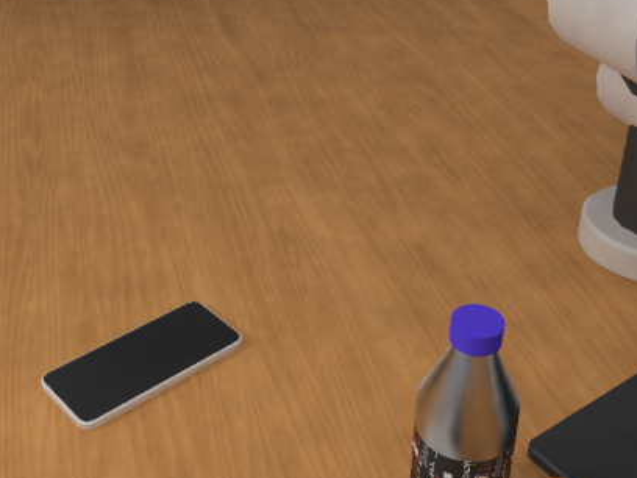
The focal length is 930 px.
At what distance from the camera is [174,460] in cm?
68.9

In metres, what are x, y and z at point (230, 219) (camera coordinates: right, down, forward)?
(-0.091, -0.020, 0.959)

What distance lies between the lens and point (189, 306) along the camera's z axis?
825 millimetres

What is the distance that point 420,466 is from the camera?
1.835 ft

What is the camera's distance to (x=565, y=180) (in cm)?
102.8

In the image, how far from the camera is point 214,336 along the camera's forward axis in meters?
0.79

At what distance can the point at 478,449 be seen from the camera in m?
0.53

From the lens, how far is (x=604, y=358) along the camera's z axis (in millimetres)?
781

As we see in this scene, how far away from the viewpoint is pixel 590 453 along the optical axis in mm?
678

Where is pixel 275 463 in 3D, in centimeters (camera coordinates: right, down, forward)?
(-3.1, 16.3, 68.7)

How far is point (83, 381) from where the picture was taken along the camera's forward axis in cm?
74.6
